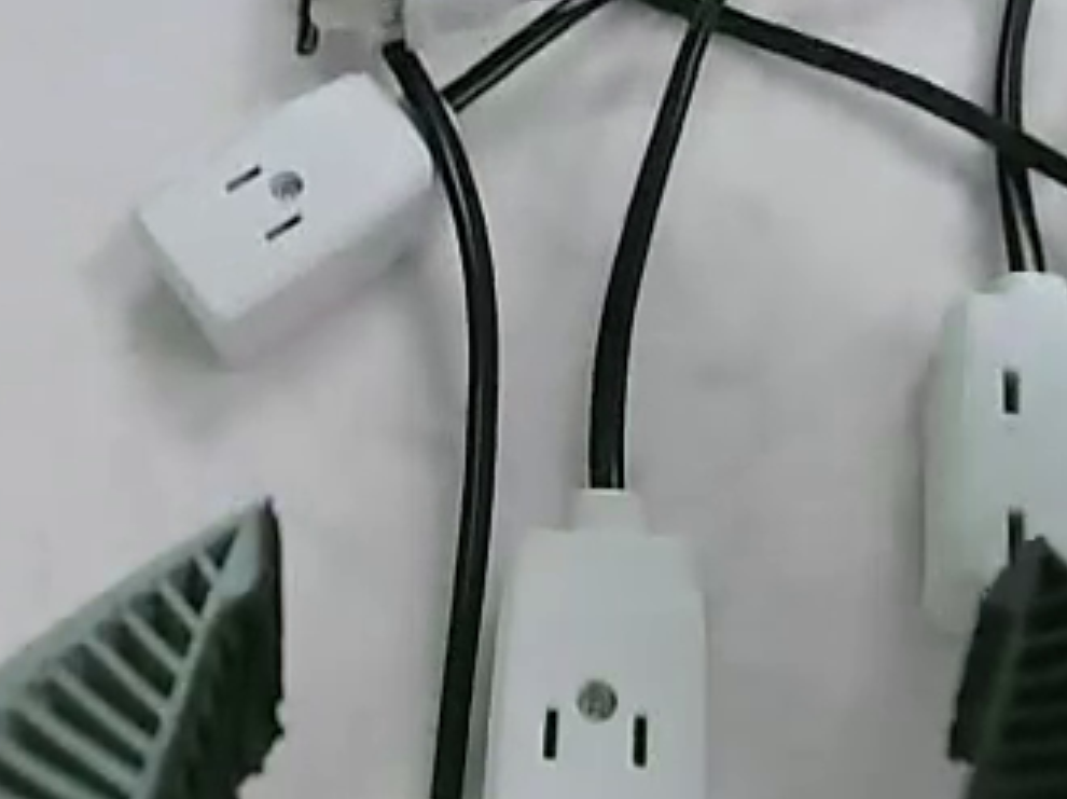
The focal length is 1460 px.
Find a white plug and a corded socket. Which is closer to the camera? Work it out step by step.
White plug: at (596, 758), depth ≈ 19.6 cm
Corded socket: at (273, 231), depth ≈ 24.1 cm
Depths: 19.6 < 24.1
Answer: white plug
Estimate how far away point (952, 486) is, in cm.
20.6
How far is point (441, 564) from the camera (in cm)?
23.1
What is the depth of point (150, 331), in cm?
25.8
